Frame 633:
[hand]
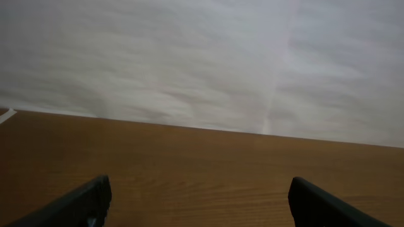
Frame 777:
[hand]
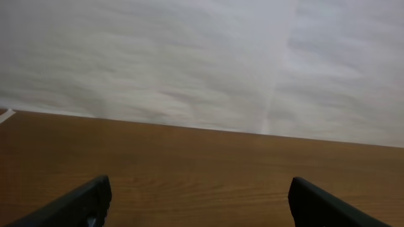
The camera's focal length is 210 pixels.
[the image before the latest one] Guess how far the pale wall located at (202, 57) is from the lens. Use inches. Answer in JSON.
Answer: {"estimate_in": 23.2}
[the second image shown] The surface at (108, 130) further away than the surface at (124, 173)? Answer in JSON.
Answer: {"estimate": true}
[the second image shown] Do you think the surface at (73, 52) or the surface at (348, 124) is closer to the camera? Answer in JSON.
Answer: {"estimate": "surface at (73, 52)"}
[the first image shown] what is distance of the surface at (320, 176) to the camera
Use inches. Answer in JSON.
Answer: {"estimate_in": 20.3}
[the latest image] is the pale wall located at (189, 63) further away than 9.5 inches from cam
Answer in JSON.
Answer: {"estimate": true}
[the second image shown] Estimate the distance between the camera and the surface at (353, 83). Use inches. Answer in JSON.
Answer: {"estimate_in": 25.1}
